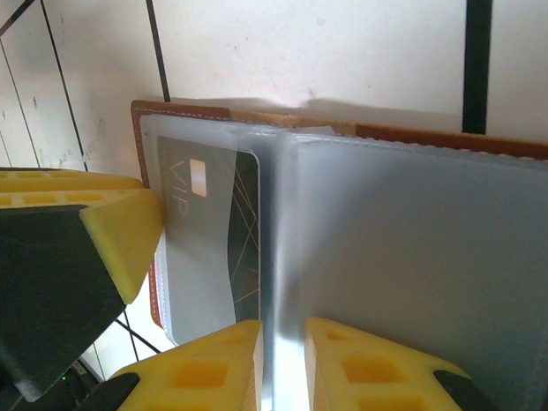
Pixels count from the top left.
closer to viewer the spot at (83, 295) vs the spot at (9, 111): spot at (83, 295)
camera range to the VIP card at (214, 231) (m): 0.107
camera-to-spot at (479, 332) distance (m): 0.063
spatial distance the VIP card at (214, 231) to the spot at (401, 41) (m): 0.071
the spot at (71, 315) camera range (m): 0.100
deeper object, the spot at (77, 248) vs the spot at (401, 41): spot at (77, 248)
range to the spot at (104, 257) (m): 0.103
